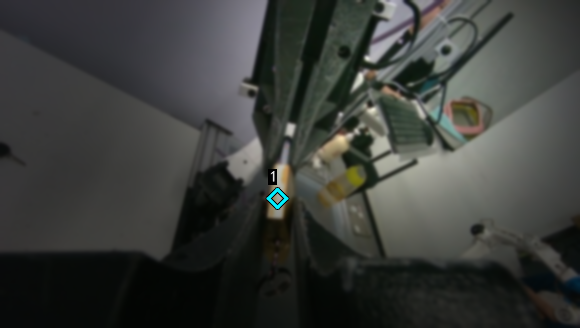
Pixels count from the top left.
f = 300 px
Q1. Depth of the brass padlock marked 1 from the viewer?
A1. 126 millimeters

